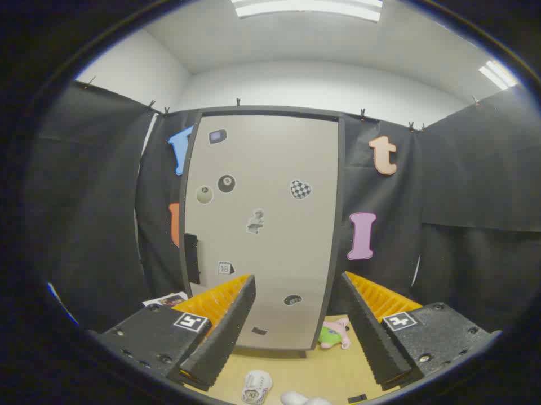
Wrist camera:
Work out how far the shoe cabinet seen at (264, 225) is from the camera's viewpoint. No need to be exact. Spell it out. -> forty-one centimetres
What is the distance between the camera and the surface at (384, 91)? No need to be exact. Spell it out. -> one hundred five centimetres
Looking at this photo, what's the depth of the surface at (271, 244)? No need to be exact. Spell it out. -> forty-one centimetres
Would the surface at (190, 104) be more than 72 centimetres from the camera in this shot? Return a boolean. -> true
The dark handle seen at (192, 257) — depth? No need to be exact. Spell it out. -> forty-three centimetres
